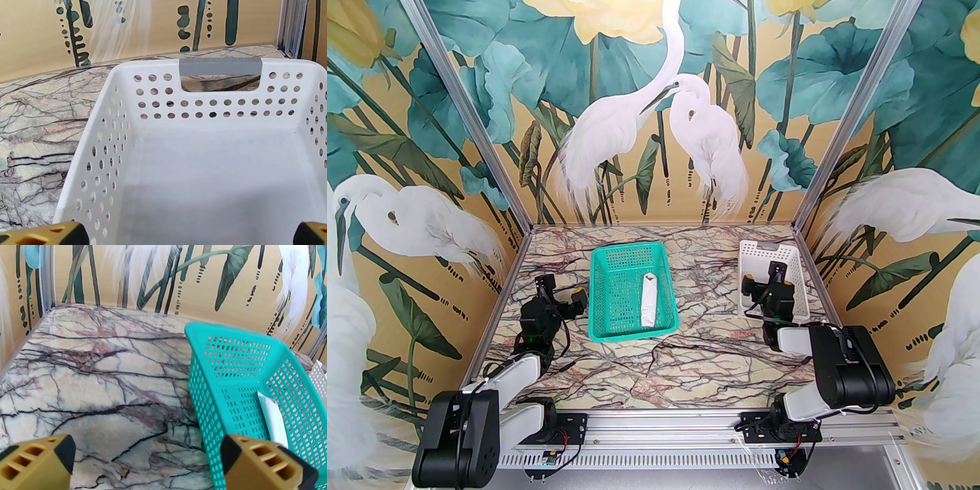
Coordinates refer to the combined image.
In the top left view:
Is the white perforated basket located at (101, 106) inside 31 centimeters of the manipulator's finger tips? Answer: Yes.
